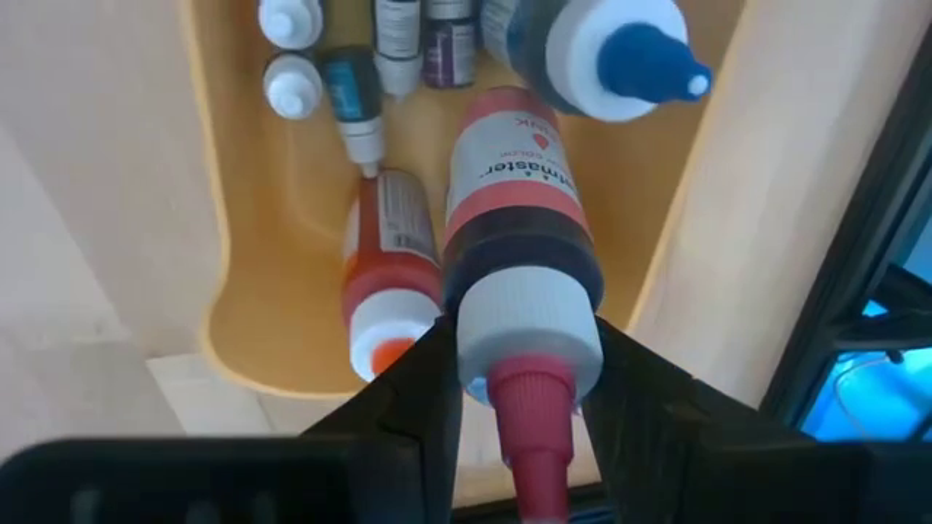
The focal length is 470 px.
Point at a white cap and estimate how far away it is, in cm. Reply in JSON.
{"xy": [396, 313], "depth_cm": 12.9}
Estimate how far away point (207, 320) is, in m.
0.143
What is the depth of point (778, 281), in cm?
28.1
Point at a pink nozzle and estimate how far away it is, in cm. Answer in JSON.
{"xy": [532, 384], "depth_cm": 7.5}
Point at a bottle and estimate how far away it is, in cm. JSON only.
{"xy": [597, 51], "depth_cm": 10.4}
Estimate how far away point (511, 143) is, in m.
0.115
